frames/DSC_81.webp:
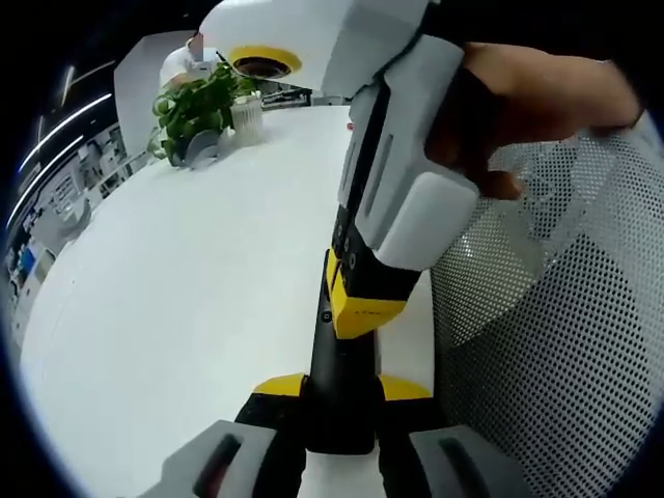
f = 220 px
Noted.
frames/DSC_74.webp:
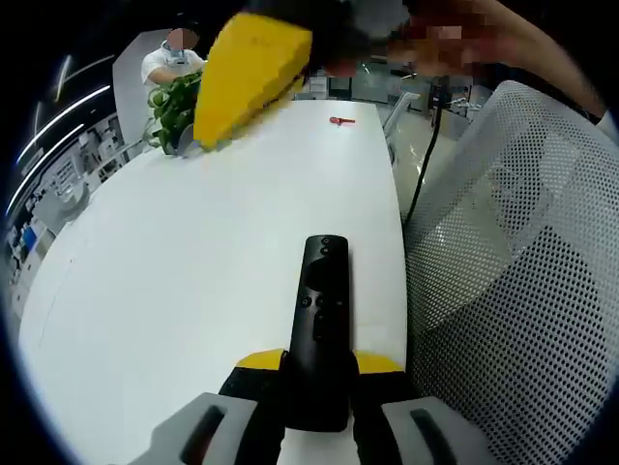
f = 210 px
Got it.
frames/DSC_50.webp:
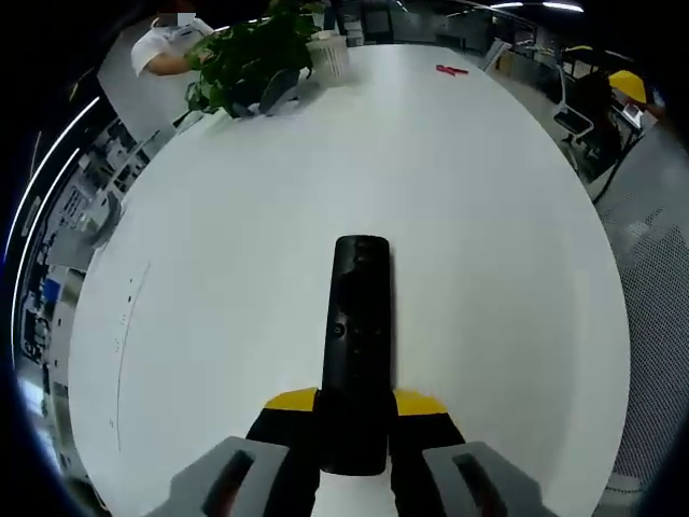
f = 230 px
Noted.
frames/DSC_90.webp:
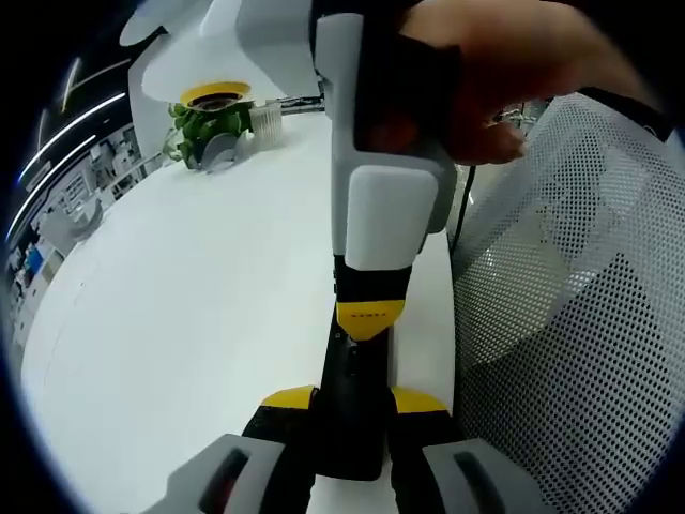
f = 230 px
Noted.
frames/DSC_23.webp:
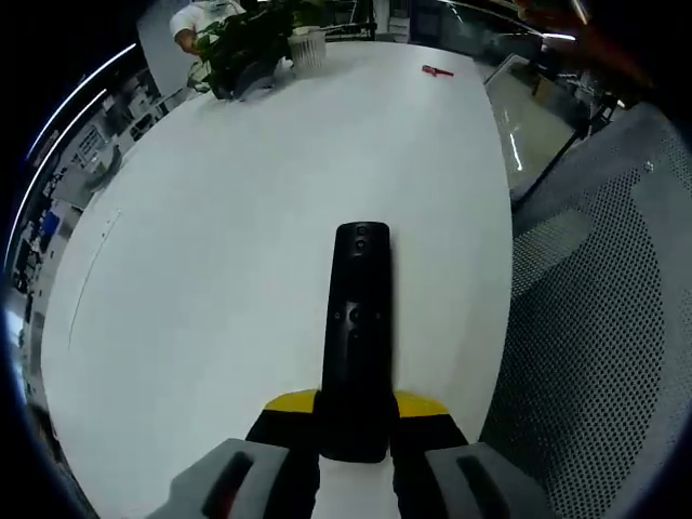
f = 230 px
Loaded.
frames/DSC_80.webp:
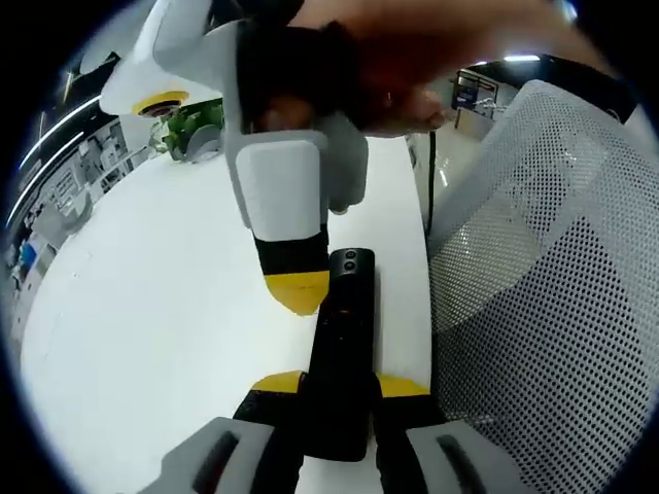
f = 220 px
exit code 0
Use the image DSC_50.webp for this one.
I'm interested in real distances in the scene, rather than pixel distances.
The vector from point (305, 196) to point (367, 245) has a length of 106 mm.
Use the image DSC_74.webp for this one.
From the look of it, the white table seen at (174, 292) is 154 mm from the camera.
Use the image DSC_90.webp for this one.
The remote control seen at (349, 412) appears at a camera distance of 93 mm.
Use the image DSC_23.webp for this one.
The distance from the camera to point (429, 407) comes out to 84 mm.
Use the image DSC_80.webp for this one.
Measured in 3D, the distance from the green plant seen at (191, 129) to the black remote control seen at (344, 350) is 619 mm.
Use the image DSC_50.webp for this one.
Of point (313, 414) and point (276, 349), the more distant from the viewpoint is point (276, 349).
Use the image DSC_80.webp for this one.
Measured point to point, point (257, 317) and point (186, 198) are 282 mm apart.
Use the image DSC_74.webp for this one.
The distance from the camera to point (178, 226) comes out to 222 mm.
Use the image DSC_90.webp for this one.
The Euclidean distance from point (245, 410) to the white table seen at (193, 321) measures 94 mm.
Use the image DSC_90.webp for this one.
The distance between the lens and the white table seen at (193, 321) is 156 mm.
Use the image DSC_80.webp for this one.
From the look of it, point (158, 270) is 183 mm from the camera.
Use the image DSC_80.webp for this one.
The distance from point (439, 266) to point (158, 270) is 300 mm.
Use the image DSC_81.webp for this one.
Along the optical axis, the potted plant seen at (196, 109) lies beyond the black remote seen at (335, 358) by 260 mm.
